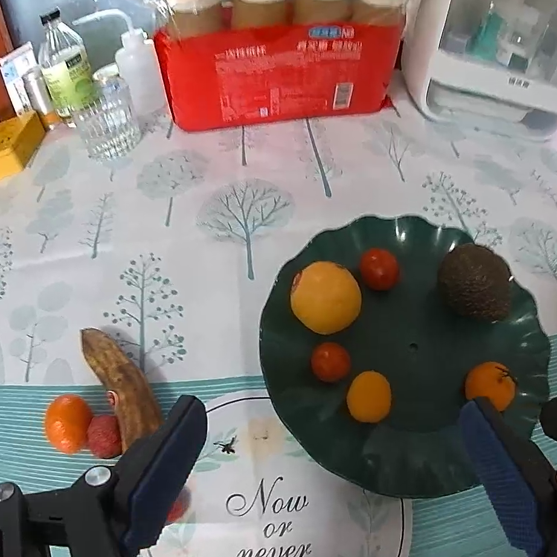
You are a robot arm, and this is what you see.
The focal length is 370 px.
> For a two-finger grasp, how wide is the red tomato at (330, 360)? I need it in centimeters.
It's about 2.9 cm across.
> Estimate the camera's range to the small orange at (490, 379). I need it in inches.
About 10.1 in from the camera.
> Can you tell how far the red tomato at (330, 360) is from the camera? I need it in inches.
Estimated at 10.4 in.
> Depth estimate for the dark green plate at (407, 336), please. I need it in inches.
Depth: 11.8 in.
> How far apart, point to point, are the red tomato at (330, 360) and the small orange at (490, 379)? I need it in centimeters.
About 12.2 cm, straight-line.
